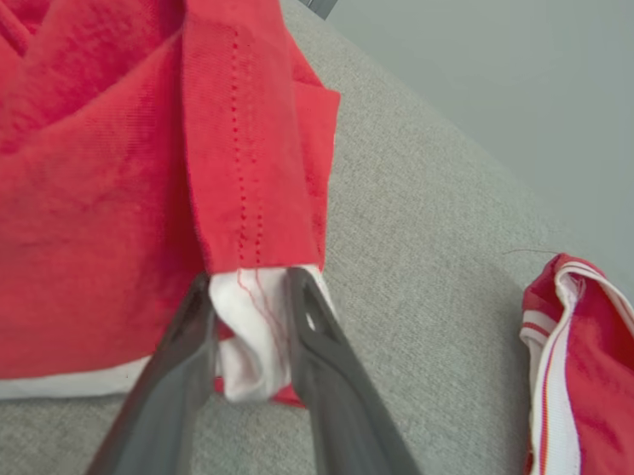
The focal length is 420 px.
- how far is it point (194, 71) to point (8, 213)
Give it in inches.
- Somewhere around 1.8 in.
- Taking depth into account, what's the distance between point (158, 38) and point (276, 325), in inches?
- I get 2.8 in.
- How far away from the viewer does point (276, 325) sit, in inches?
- The camera is 3.5 in from point (276, 325).
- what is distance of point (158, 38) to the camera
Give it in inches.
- I'd estimate 3.6 in.
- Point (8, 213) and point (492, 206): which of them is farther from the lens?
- Point (492, 206) is further.
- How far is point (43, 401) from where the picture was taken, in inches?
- Roughly 3.8 in from the viewpoint.
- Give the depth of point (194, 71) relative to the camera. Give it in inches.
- Depth: 3.3 in.
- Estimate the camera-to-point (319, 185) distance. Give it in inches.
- 5.7 in from the camera.
